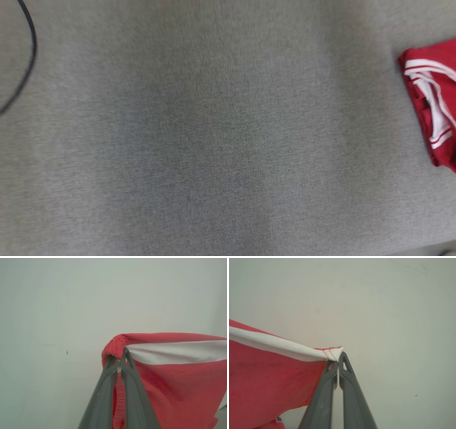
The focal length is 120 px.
The surface at (78,267) is further than the pale wall at (37,305) by how much? Seen from the camera, the surface at (78,267) lies further off than the pale wall at (37,305) by about 5.6 cm.
Estimate depth: the surface at (49,380). The z-distance from the camera to the surface at (49,380) is 26.8 cm.
What is the distance between the camera and the surface at (5,296)? In this image, the depth of the surface at (5,296) is roughly 23.9 cm.
Say the depth of the surface at (57,372). The range from the camera to the surface at (57,372) is 27.5 cm.
Of the two, the surface at (101,287) and the surface at (1,355), which is closest to the camera? Of the two, the surface at (101,287) and the surface at (1,355), the one nearest the camera is the surface at (1,355).
